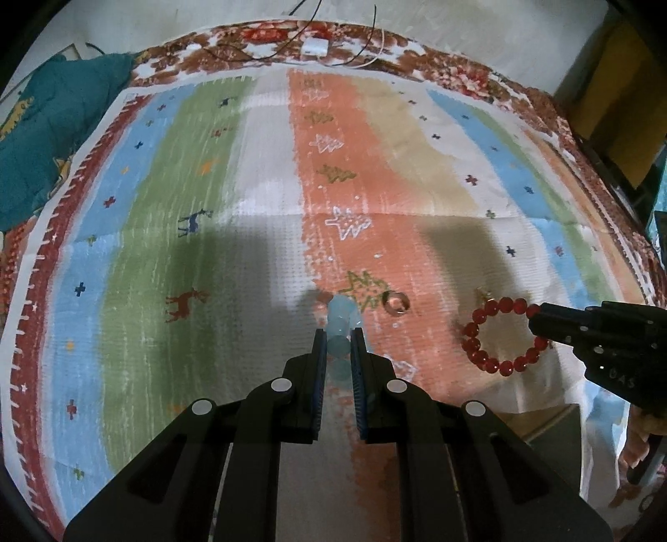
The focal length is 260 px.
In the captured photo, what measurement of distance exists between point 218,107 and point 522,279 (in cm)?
48.7

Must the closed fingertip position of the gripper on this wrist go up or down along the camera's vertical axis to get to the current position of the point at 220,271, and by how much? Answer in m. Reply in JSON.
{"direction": "up", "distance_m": 0.038}

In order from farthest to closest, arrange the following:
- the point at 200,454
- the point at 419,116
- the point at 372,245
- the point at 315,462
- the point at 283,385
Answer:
the point at 419,116, the point at 372,245, the point at 315,462, the point at 283,385, the point at 200,454

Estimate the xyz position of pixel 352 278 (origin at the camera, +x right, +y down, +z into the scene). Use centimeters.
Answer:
(1.1, 0.2, 20.7)

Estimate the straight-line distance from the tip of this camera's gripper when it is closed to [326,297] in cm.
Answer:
6.7

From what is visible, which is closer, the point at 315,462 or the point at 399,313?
the point at 315,462

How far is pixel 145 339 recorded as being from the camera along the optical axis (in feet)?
0.493

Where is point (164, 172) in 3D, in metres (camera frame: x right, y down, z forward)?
(-0.203, -0.120, 0.231)

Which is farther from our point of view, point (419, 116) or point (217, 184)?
point (419, 116)

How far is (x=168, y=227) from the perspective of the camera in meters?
0.199

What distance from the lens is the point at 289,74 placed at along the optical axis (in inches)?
15.24

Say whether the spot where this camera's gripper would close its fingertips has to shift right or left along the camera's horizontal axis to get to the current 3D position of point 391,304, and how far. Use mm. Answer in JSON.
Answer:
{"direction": "right", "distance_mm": 43}

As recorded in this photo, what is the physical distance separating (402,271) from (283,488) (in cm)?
19.4

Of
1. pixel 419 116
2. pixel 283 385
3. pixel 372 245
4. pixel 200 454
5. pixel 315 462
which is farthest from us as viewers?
pixel 419 116

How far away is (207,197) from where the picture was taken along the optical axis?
221mm

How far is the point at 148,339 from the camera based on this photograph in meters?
0.151

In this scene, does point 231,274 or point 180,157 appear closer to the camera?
point 231,274

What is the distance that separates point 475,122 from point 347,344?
0.574 metres

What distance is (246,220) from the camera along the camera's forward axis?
0.215 metres

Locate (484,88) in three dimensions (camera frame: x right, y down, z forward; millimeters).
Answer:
(487, -623, 579)

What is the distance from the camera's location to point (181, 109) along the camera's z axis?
30.1 cm

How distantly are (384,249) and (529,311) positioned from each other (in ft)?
0.449

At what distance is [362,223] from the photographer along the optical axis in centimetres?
23.6

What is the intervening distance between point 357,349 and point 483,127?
0.578 metres

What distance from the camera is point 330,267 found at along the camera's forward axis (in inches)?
8.20

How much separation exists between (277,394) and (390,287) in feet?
0.497

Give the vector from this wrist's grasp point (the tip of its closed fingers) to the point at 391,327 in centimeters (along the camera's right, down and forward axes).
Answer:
(4.1, 0.5, 6.2)
